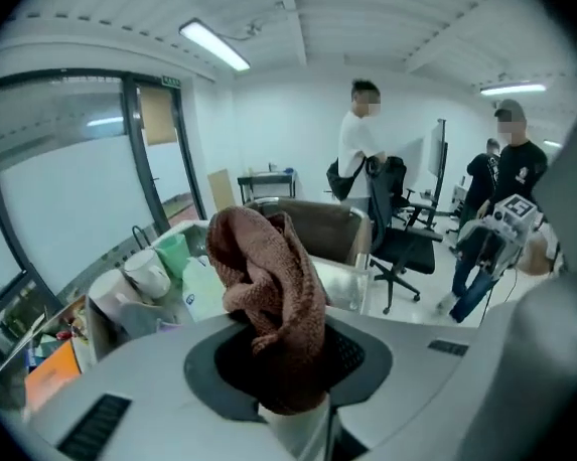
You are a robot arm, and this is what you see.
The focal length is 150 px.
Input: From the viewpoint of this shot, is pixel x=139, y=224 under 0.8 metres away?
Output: No
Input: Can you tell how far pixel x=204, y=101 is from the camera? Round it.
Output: Roughly 1.9 metres
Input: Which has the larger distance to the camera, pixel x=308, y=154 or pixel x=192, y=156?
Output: Pixel x=308, y=154
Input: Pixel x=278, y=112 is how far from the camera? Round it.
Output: Roughly 2.4 metres
